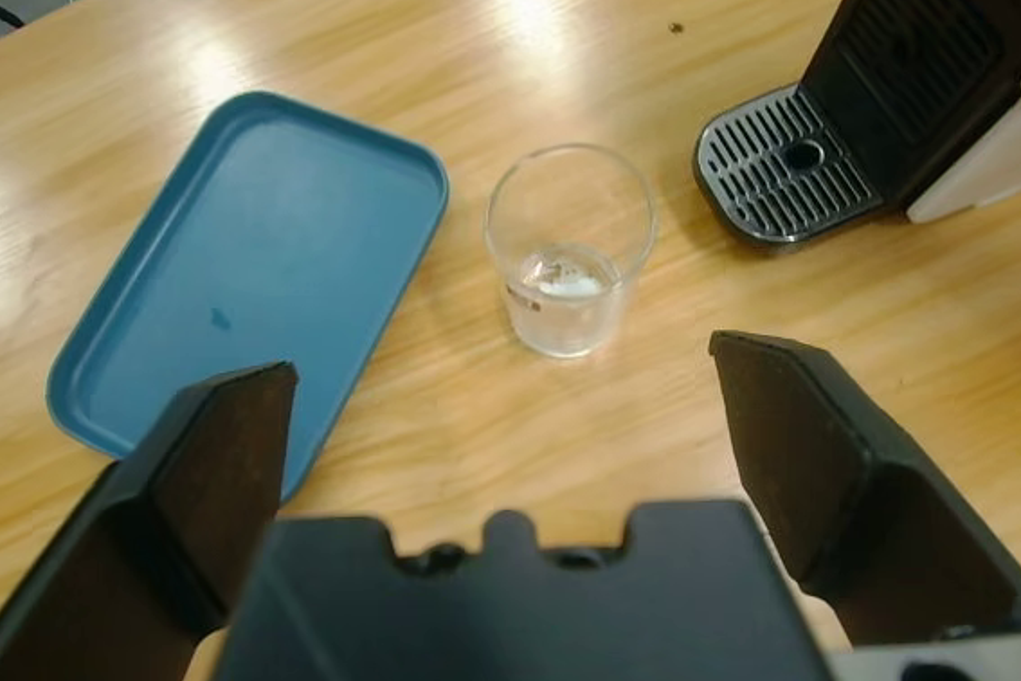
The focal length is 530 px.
If this photo were flipped vertically, which side would the blue tray seen at <280, 247> be on, right or left?
1) left 2) right
1
Turned upside down by a half turn, would the image show the blue tray seen at <280, 247> in its right half?
1) yes 2) no
1
